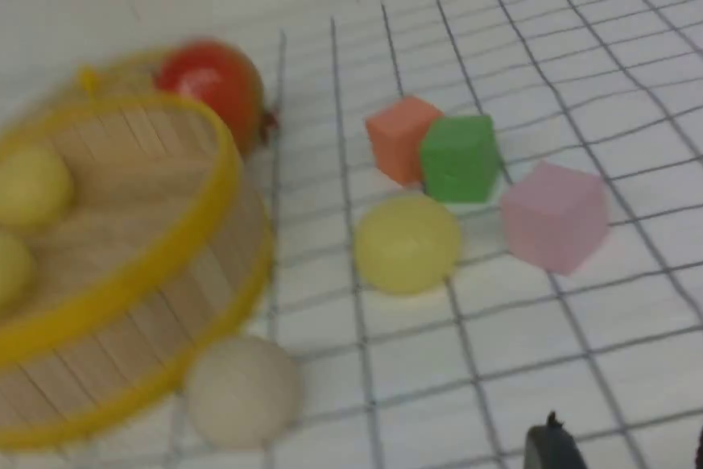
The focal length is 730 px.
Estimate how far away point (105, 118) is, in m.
0.496
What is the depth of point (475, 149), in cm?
39.8
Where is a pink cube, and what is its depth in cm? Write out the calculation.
Pixel: (552, 204)
Edge pixels: (500, 204), (607, 232)
Apparent size = sqrt((607 - 500)^2 + (232 - 204)^2) = 111 px
Physical size ≈ 5.4 cm
Depth = focal length * physical size / apparent size = 730 * 5.4 / 111 = 35.5 cm
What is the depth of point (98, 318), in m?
0.340
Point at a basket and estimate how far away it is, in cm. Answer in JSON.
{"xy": [155, 259], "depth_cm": 34.9}
